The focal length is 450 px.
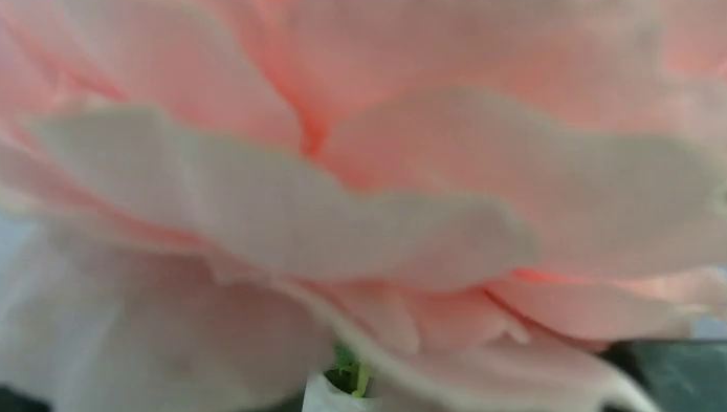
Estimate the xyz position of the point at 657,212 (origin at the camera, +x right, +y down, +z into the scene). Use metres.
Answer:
(0.042, 0.001, 0.062)

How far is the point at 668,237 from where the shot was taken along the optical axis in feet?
0.21

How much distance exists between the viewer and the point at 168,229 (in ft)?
0.21

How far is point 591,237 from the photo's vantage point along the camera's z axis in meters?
0.07

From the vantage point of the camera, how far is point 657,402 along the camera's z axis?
0.105ft

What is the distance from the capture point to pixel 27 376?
0.110 feet

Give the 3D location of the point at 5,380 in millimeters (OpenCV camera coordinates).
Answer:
(-26, 13, 33)

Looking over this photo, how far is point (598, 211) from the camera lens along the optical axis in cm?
6.3

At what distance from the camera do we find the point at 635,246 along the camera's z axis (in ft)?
0.21

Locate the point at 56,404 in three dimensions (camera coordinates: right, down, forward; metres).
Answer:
(-0.024, 0.015, 0.035)

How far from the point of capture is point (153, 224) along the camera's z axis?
0.214ft

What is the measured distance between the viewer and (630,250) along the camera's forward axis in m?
0.07
